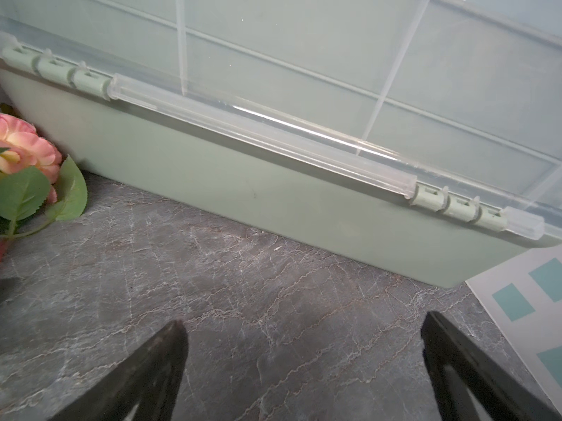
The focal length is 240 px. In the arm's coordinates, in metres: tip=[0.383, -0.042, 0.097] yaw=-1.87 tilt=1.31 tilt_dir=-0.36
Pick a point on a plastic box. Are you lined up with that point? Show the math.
Plastic box: pixel (223, 190)
Where the gripper would land, going straight down: (270, 392)
Error right in the picture ≈ -0.058 m
Error up in the picture ≈ 0.112 m
Picture right, in the arm's axes = (cos(yaw), sin(yaw)) = (cos(-1.87), sin(-1.87)) = (-0.295, -0.956)
Picture up, in the arm's axes = (-sin(yaw), cos(yaw)) = (0.956, -0.295)
Move = error right * picture right + error up * picture up = -0.058 * (-0.295, -0.956) + 0.112 * (0.956, -0.295) = (0.124, 0.022) m
New position = tip + move = (0.383, -0.042) + (0.124, 0.022) = (0.507, -0.020) m
Distance to move = sqrt(0.124^2 + 0.022^2) = 0.126 m
Lined up (within 0.02 m)? 0.126 >= 0.02, so no
